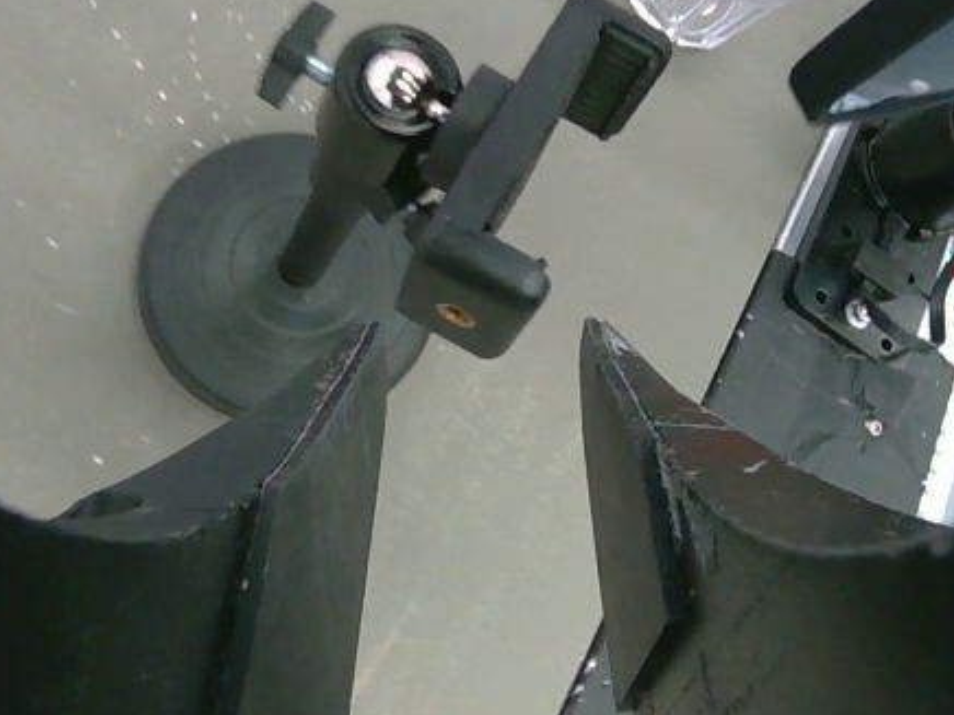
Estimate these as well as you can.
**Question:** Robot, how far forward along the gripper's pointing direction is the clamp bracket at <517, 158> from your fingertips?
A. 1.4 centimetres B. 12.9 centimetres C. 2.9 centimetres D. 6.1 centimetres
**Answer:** C.

